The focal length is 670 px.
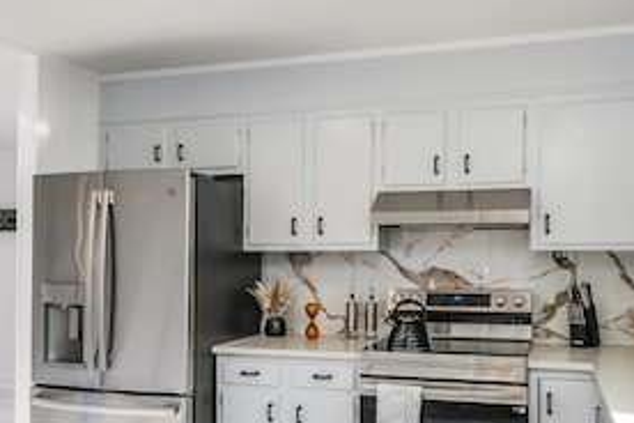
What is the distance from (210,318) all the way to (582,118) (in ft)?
6.84

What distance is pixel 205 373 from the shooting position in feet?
11.1

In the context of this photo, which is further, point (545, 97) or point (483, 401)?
point (545, 97)

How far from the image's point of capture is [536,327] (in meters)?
3.46

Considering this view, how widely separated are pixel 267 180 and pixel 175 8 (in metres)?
1.01

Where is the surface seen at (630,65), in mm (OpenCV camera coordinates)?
(1493, -679, 3194)

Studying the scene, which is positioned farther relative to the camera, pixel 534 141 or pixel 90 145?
pixel 90 145

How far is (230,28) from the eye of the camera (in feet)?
11.1

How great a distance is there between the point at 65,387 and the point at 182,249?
996 millimetres

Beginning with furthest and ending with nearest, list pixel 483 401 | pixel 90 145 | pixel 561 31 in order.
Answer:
pixel 90 145
pixel 561 31
pixel 483 401

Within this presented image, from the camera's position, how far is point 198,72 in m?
3.99

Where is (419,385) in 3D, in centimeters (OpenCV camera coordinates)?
(46, 78, 292)

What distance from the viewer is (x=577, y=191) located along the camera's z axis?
3216 mm

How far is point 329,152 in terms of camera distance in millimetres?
3659

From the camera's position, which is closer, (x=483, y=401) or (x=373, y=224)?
(x=483, y=401)

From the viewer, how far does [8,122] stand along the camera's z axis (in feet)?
18.5

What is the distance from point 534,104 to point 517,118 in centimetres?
10

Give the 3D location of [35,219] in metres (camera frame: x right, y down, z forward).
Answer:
(-1.43, 0.06, 3.59)

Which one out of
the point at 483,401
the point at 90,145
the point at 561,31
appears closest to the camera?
the point at 483,401

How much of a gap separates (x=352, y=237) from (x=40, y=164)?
170cm

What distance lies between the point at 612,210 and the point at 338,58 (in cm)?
161

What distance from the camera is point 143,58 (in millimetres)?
3866

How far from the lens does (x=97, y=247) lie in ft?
11.2
